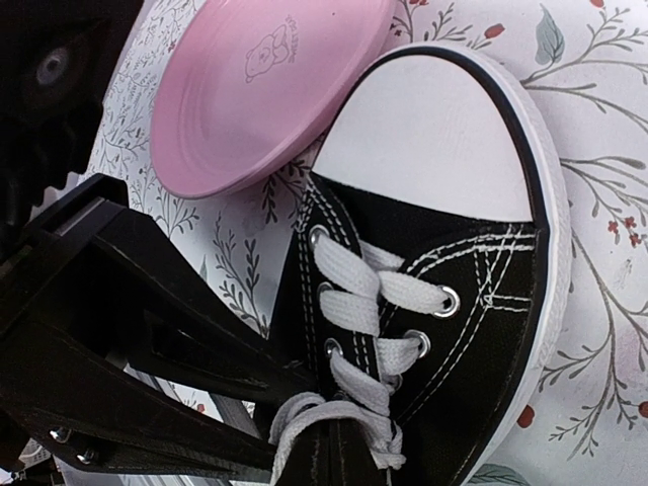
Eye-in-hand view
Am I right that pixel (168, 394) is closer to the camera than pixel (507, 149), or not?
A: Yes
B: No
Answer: B
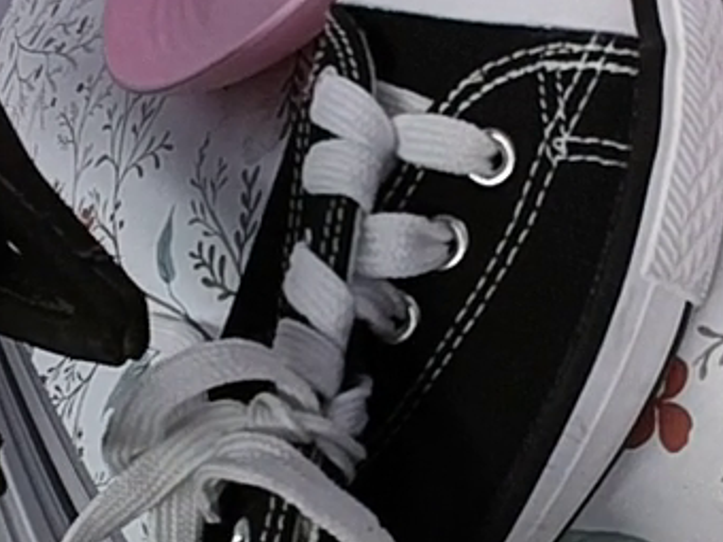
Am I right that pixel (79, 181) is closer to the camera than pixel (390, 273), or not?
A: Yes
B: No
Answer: B
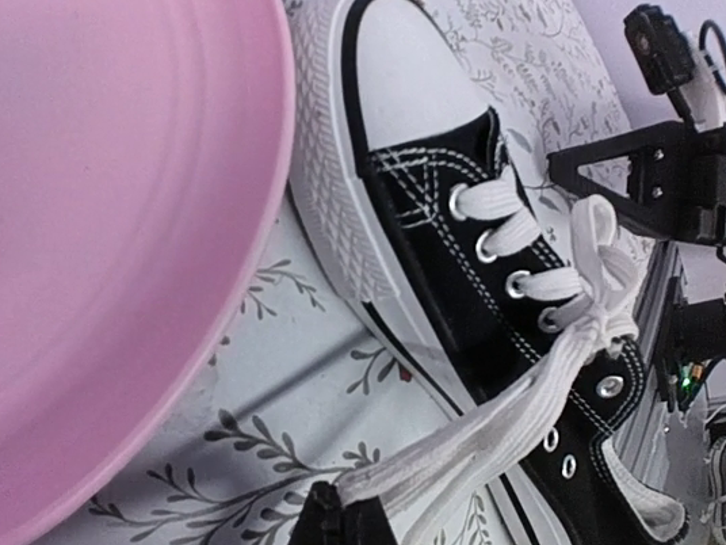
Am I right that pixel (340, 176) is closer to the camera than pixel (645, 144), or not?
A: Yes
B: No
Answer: A
